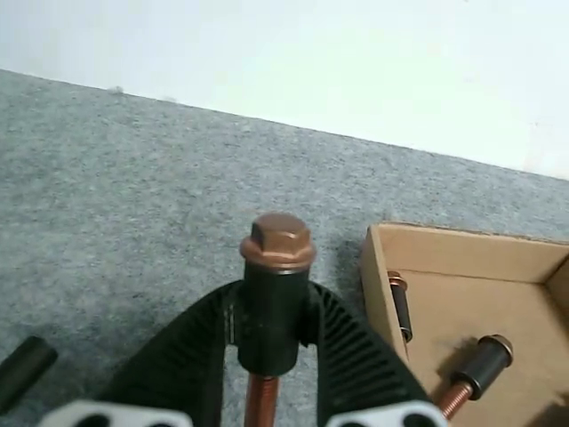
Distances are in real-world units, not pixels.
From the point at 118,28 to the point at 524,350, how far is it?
1.464 ft

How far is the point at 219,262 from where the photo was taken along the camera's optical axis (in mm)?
270

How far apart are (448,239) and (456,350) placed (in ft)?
0.232

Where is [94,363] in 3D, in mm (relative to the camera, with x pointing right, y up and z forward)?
(-102, -76, 205)

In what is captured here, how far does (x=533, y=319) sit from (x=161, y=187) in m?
0.287

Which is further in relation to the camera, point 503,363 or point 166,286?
point 166,286

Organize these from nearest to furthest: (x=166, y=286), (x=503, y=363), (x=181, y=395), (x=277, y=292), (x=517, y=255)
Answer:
(x=181, y=395) < (x=277, y=292) < (x=503, y=363) < (x=166, y=286) < (x=517, y=255)

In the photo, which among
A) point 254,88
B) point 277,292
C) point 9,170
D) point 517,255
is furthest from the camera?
point 254,88

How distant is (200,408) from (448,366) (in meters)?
0.193

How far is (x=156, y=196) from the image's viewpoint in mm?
316

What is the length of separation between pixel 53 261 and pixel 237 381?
140mm

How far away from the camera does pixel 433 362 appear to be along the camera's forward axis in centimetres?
23.1

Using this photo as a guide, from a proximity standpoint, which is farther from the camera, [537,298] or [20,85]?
[20,85]

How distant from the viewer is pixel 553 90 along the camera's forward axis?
0.382 metres

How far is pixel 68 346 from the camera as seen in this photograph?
0.688 feet

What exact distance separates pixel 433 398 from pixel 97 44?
0.441 metres

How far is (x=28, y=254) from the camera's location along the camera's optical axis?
0.829 ft

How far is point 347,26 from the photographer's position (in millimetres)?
375

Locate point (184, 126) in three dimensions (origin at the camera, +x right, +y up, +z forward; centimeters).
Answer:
(-11.2, 8.8, 40.6)

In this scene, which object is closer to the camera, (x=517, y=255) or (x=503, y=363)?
(x=503, y=363)

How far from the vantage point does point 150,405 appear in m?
0.075

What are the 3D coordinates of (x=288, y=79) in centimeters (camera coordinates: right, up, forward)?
(-0.7, 13.8, 41.3)

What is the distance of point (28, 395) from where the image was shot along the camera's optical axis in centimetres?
18.8
